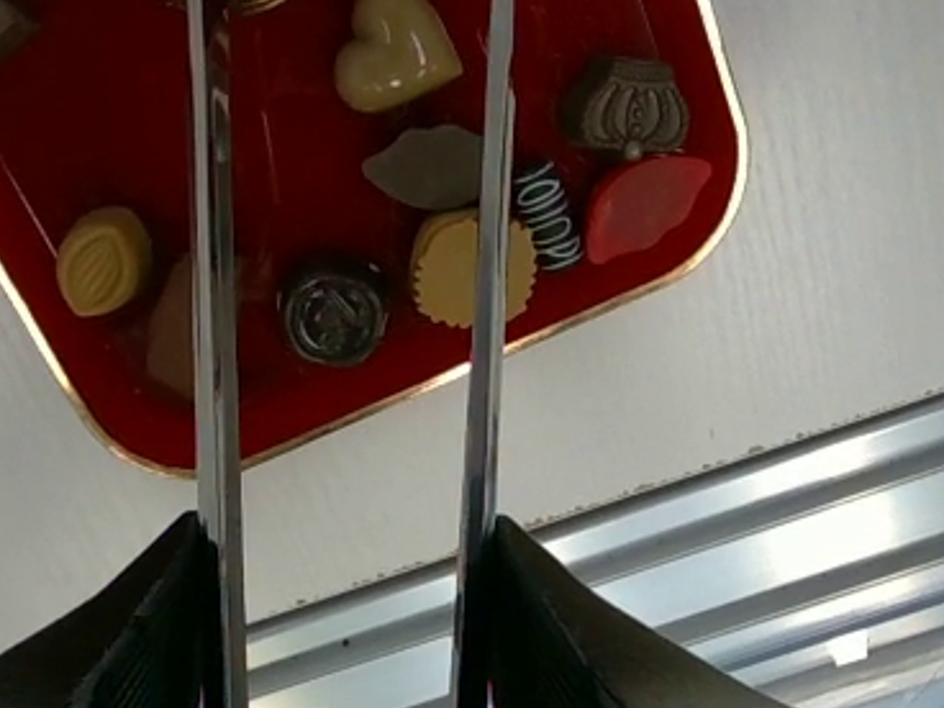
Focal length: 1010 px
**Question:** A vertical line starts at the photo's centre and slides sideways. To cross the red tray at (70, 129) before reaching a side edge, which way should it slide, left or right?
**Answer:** left

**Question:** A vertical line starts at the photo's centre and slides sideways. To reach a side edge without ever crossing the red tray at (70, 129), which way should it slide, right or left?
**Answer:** right

